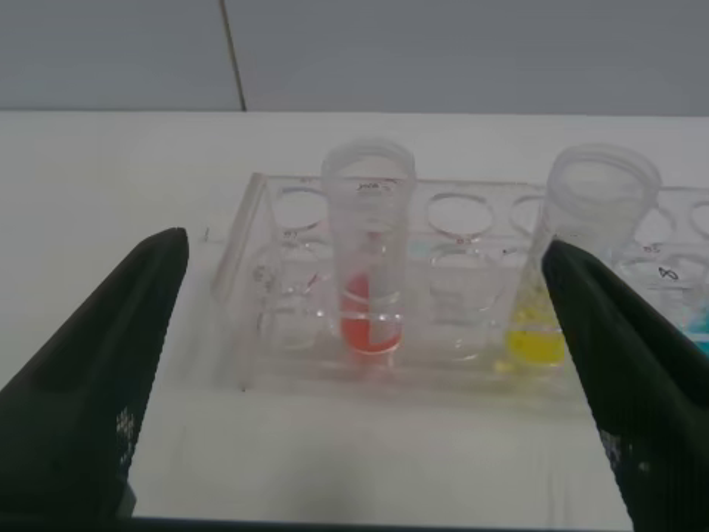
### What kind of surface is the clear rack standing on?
A plain white tabletop.

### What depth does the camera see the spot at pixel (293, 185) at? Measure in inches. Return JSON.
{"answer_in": 13.6}

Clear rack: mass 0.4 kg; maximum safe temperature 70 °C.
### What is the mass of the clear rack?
The clear rack has a mass of 0.4 kg.

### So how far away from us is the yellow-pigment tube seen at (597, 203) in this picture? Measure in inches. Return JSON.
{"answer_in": 6.4}

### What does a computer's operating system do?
It manages the computer's hardware and lets other programs run on it.

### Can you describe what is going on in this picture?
A clear plastic rack with round holes stands on a white surface in front of a grey wall, holding clear tubes with coloured liquid in the bottom. Two dark gripper fingers reach in from the left and right edges of the view. Some handwritten marks can be seen on the rack.

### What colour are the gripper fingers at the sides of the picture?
The gripper fingers are black.

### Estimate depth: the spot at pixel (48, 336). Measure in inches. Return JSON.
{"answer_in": 10.4}

